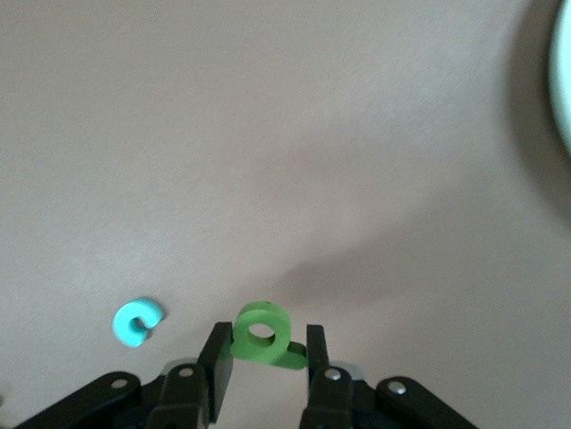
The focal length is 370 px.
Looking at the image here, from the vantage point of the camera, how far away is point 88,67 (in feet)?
0.681

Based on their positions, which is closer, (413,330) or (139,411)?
(139,411)

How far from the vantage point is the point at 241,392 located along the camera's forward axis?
0.706ft

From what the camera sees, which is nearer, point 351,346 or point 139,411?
point 139,411

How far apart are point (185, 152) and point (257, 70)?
6.2cm

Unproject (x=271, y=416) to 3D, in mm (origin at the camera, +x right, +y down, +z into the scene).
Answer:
(-8, 120, 216)

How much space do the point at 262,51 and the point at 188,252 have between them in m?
0.122

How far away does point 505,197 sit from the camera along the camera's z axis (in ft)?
0.696

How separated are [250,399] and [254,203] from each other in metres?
0.116

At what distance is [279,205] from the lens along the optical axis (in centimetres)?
21.1

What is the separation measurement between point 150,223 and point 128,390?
115mm

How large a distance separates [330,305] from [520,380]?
0.125 metres

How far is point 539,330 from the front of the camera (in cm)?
21.5

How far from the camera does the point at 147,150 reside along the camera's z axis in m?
0.210

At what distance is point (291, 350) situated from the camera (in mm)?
152

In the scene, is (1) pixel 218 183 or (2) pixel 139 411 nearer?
(2) pixel 139 411

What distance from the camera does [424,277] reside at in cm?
21.3

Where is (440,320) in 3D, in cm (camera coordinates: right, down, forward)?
(9.2, 6.3, 21.4)

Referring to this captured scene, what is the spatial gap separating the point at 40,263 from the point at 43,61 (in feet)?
0.377

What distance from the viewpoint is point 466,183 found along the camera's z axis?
21.2 centimetres

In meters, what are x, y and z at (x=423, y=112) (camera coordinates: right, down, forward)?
(0.080, -0.059, 0.210)
